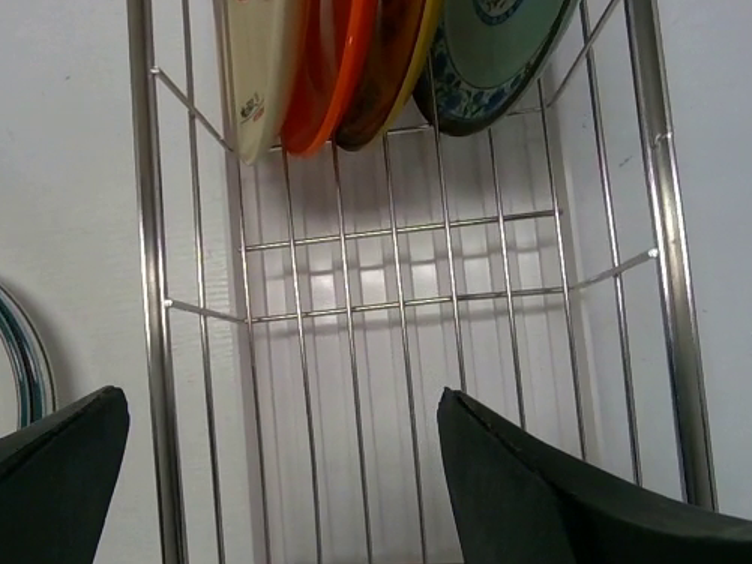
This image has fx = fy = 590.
Would a person facing the camera need to reach to their right to get the teal plate at x=505, y=21?
=> no
Which way should the dish rack at x=505, y=263 slide to get farther from the centre of the photo, left or right?
=> right
